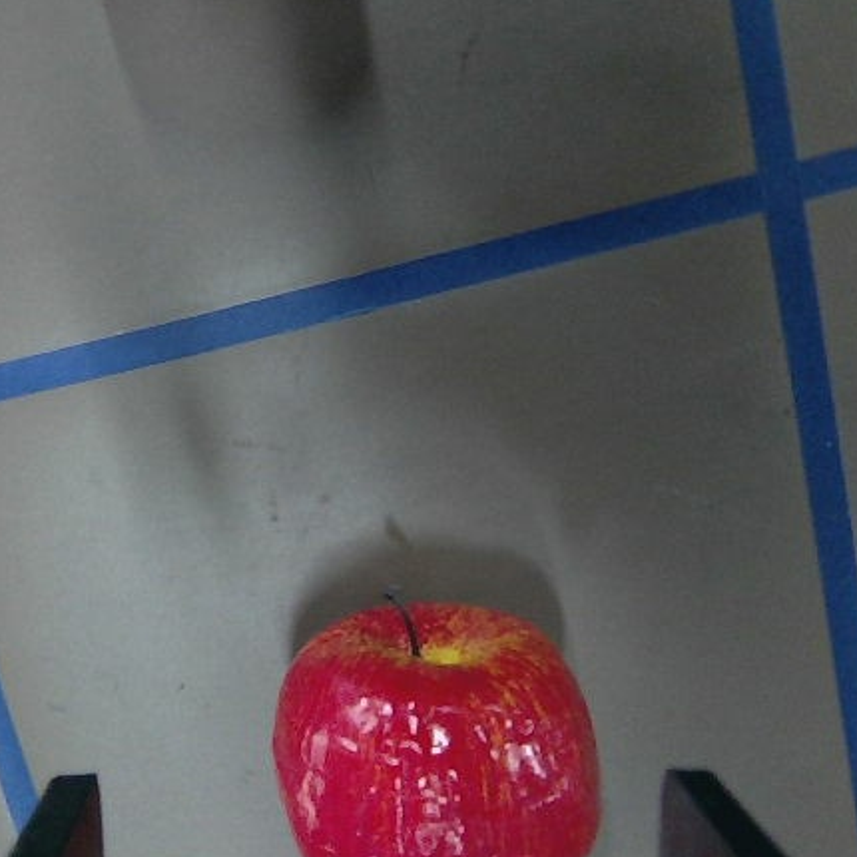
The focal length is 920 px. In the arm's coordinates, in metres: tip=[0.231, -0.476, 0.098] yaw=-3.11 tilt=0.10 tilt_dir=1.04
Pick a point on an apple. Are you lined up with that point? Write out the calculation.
Apple: at (435, 748)
Going straight down, the gripper lands at: (380, 660)
Offset right in the picture: about 0.012 m
Offset up in the picture: about -0.013 m
Picture right, in the arm's axes = (cos(yaw), sin(yaw)) = (cos(-3.11), sin(-3.11)) = (-1.000, -0.032)
Picture up, in the arm's axes = (-sin(yaw), cos(yaw)) = (0.032, -1.000)
Move = offset right * picture right + offset up * picture up = 0.012 * (-1.000, -0.032) + (-0.013) * (0.032, -1.000) = (-0.012, 0.013) m
Goal = tip + move = (0.231, -0.476) + (-0.012, 0.013) = (0.219, -0.463) m
Distance to move = sqrt((-0.012)^2 + 0.013^2) = 0.018 m
Lined up (within 0.02 m)? 0.018 < 0.02, so yes
